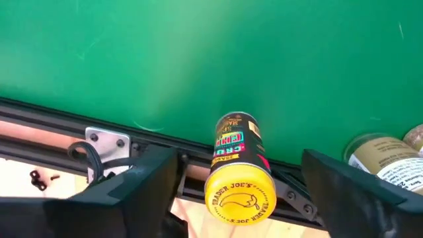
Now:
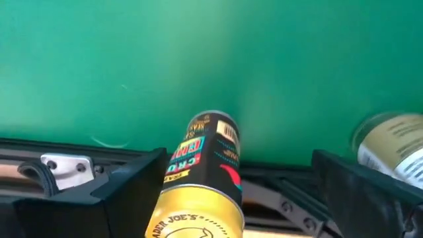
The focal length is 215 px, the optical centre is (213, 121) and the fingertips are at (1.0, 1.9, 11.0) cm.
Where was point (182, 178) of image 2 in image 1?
[233, 159]
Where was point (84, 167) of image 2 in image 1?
[123, 143]
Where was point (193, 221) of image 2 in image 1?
[245, 188]
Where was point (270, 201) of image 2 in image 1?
[278, 189]
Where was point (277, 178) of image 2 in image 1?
[284, 172]
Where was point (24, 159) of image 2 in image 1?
[68, 129]
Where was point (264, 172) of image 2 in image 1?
[275, 167]
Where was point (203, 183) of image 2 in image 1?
[252, 163]
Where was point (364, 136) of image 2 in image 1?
[355, 149]
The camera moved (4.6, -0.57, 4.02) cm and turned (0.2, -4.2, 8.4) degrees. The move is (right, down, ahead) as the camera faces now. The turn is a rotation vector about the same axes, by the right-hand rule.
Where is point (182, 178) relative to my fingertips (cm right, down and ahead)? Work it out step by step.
Same point in image 1: (233, 159)
Lens distortion: small
Corrected for the turn = (233, 159) rotated by (-0.2, 4.2, -8.4) degrees = (254, 156)
Shift in x = 254 - 182 = 72 px
Pixels from centre = 254 - 213 = 41 px
Depth = (focal length * move right - pixels from centre * move ahead) / shift = (215 * 4.6 - 41 * 4.02) / 72 = (989 - 164.82) / 72 = 824.18 / 72 = 11.4 cm
Right of the camera = (x - centre x) * depth / focal length = (182 - 213) * 11.4 / 215 = -1.6 cm
Down from the camera = (y - centre y) * depth / focal length = (178 - 121) * 11.4 / 215 = 3.0 cm
Offset = (right, down, depth) - fingertips = (-1.6, 3.0, 11.4) - (1.0, 1.9, 11.0) = (-2.6, 1.1, 0.4) cm
Is that point where the fingertips would close? maybe
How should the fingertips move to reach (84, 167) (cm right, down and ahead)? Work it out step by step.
Same point in image 1: (123, 143)
Lens distortion: small
Corrected for the turn = (123, 143) rotated by (-0.2, 4.2, -8.4) degrees = (145, 155)
Shift in x = 145 - 84 = 61 px
Pixels from centre = 145 - 213 = -68 px
Depth = (focal length * move right - pixels from centre * move ahead) / shift = (215 * 4.6 - (-68) * 4.02) / 61 = (989 - (-273.36)) / 61 = 1262.36 / 61 = 20.7 cm
Right of the camera ~ -12.6 cm
Down from the camera ~ 4.5 cm
Offset = (right, down, depth) - fingertips = (-12.6, 4.5, 20.7) - (1.0, 1.9, 11.0) = (-13.6, 2.6, 9.7) cm
Is that point where the fingertips would close? no
